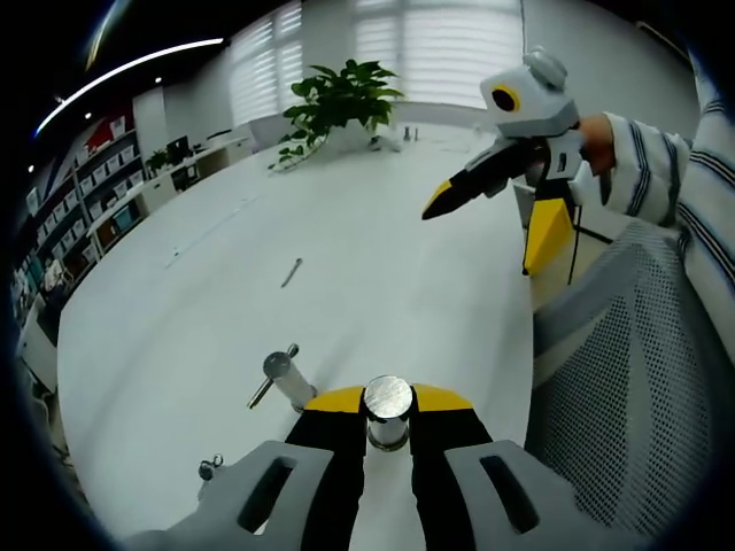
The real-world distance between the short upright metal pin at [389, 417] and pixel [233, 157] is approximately 3.291 metres.
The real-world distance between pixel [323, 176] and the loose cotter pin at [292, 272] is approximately 0.395 metres.
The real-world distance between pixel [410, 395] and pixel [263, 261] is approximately 0.298 metres.
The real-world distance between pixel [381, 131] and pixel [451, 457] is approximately 1.121 metres.
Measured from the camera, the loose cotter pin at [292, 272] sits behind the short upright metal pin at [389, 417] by 0.209 metres.
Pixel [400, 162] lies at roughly 0.658 metres from the camera.
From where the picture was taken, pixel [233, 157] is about 2.303 metres away.
